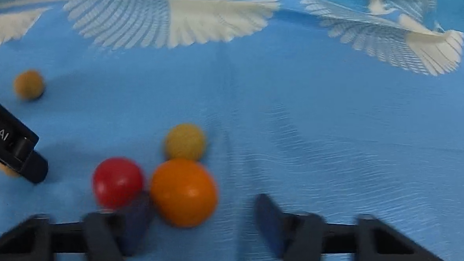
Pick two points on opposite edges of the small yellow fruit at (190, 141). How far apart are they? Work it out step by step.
Actual span ≈ 2.5 cm
Edges: (165, 140), (205, 142)
Span in the image = √((205 − 165)² + (142 − 140)²) = 40 px
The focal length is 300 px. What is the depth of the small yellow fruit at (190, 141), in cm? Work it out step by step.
Distance = focal length × actual span ÷ span in the image = 300 × 2.5 ÷ 40 = 18.8 cm
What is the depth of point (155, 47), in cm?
27.4
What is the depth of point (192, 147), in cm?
17.5
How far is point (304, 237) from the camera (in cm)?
7.9
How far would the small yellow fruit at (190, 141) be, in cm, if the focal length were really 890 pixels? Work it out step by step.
Distance = focal length × actual span ÷ span in the image = 890 × 2.5 ÷ 40 = 55.6 cm
